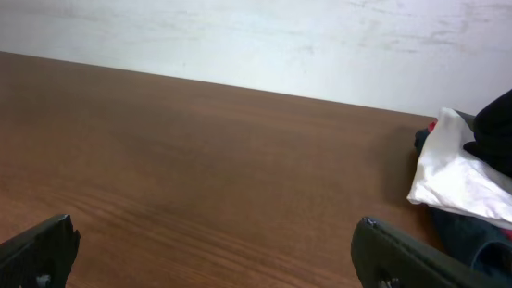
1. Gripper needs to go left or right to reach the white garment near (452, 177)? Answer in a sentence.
In this image, the white garment near (452, 177) sits on the gripper's right.
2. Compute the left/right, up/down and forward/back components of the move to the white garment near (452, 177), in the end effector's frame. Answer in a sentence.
The fingertips will meet the white garment near (452, 177) after a gripper-frame move of 23.4 cm right, 10.2 cm down and 17.4 cm forward.
